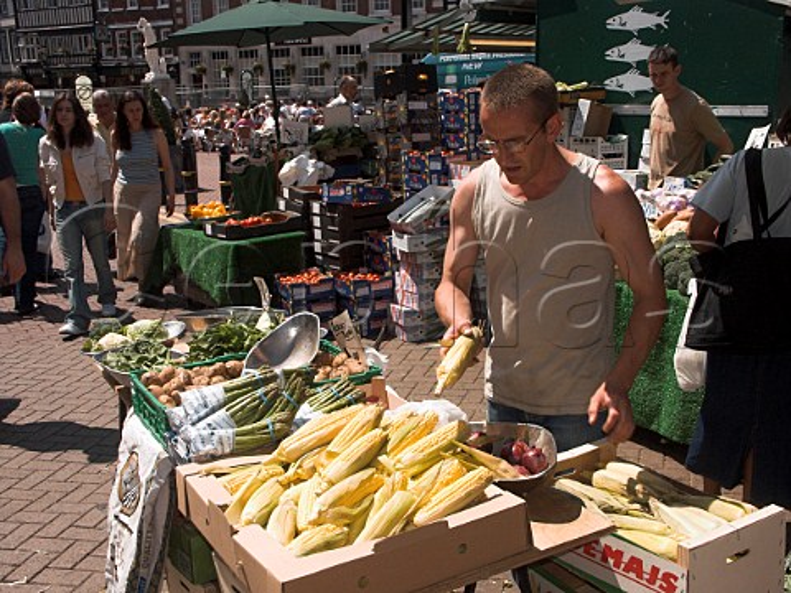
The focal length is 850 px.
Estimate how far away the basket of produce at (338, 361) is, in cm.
378.4
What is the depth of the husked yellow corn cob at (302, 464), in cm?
261.9
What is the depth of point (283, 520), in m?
2.34
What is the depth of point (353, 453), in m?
2.53
